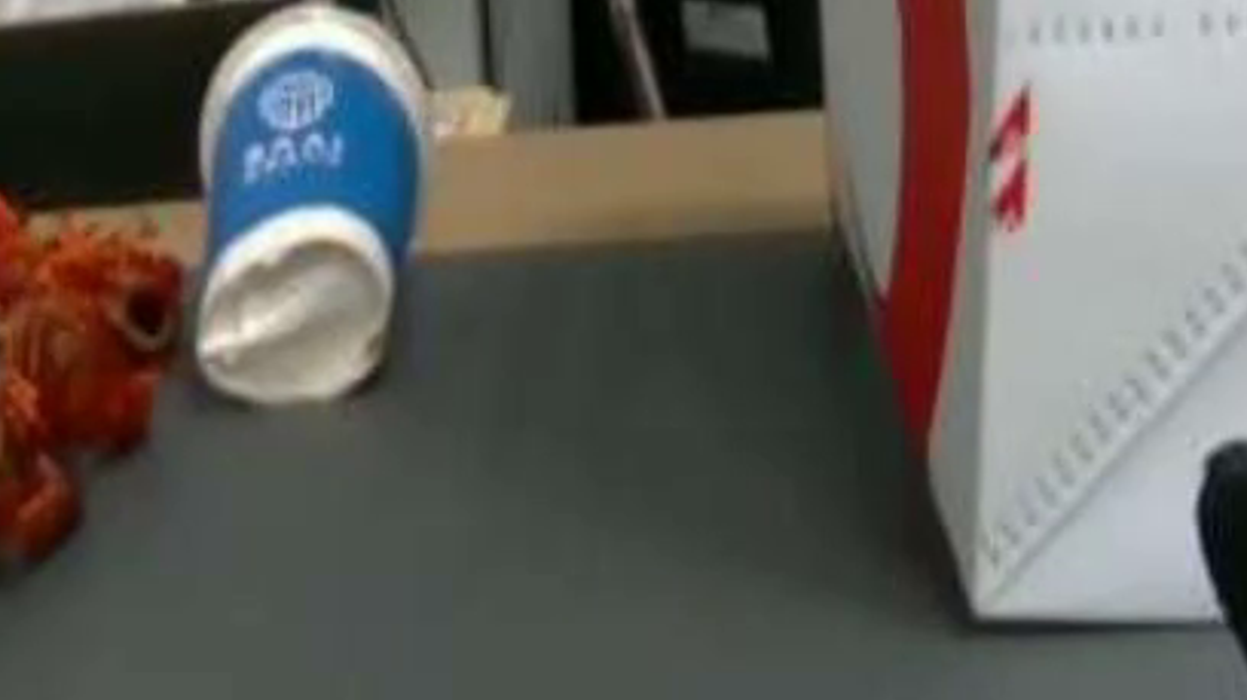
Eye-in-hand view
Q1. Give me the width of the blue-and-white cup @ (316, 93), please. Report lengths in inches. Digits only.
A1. 2.9

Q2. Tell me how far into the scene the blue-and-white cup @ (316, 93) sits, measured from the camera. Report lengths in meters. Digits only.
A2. 0.539

